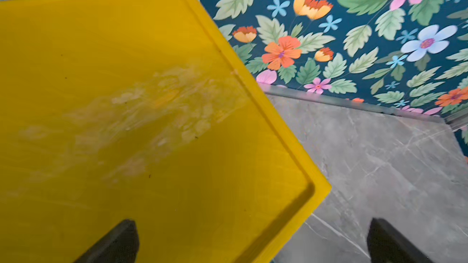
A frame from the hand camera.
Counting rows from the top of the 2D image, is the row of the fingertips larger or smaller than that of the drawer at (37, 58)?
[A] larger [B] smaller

[A]

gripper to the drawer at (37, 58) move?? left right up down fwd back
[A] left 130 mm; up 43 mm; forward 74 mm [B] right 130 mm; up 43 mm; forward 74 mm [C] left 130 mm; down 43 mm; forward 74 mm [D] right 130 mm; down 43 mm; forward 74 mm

[A]

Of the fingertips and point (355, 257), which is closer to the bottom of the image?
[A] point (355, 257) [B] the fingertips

[A]

